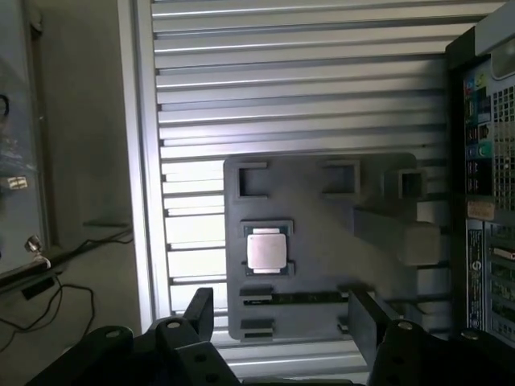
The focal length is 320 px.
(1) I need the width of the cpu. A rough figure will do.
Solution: I'd say 0.04 metres.
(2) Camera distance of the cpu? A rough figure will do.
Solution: Looks like 0.34 metres.
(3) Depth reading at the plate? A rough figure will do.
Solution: Looks like 0.35 metres.
